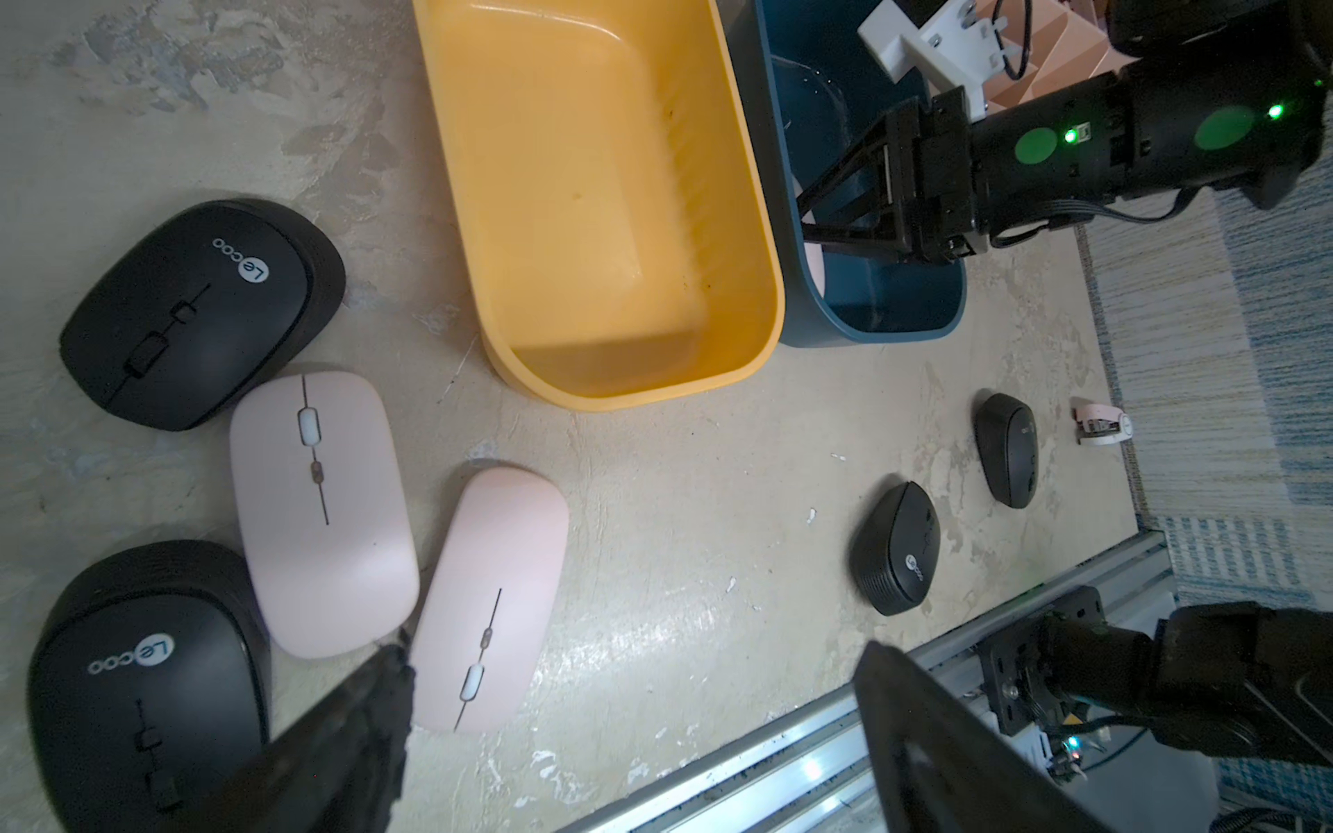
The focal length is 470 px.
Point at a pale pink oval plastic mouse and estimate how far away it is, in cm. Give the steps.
Pixel: (479, 637)
Edges: (430, 586), (547, 621)
Apparent size = sqrt((547 - 430)^2 + (621 - 586)^2) = 122 px
Physical size: about 5.5 cm
Depth = focal length * physical size / apparent size = 470 * 5.5 / 122 = 21.2 cm
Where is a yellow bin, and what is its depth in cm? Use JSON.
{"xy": [608, 198], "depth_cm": 28.3}
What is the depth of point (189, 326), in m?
0.17
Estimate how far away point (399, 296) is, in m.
0.23
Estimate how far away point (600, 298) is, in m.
0.27
